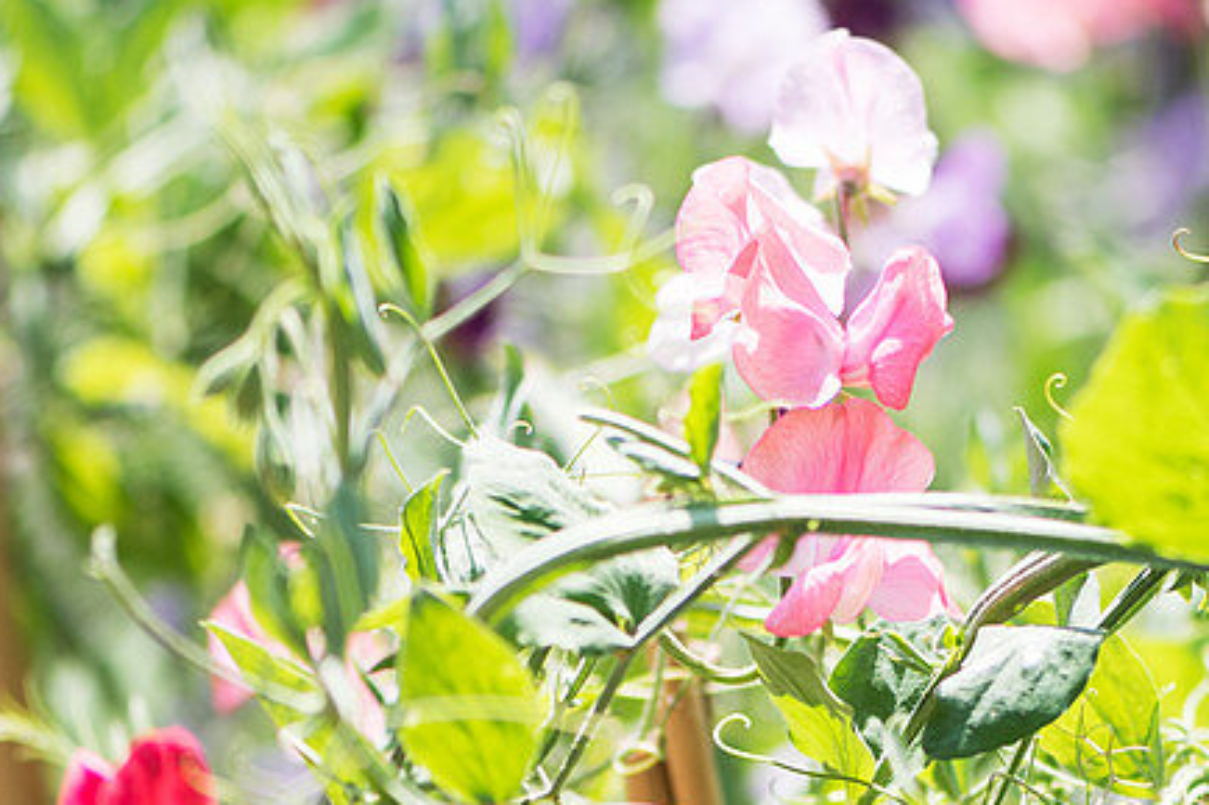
I'm wondering how far the pale pink blossom at pixel (756, 285) is from the spot at pixel (1168, 460). Round it.

11cm or so.

Where along the depth axis is the flower cluster at pixel (817, 321), counting from the camera? Round it.

It's 70cm away.

I'd like to know the distance between the spot at pixel (798, 424) and the flower cluster at pixel (817, 321). Round it.

I'd say 2cm.

What's the depth of the pale pink blossom at pixel (756, 285) in this frame? Round it.

It's roughly 70cm from the lens.

Give the 3D distance separating the spot at pixel (842, 107) and the spot at pixel (1160, 759). Round it.

13cm or so.

Estimate depth: the spot at pixel (1160, 759). Round it.

It's about 73cm away.

Camera-to-spot at pixel (1168, 460) range? Round it.

Maybe 61cm.

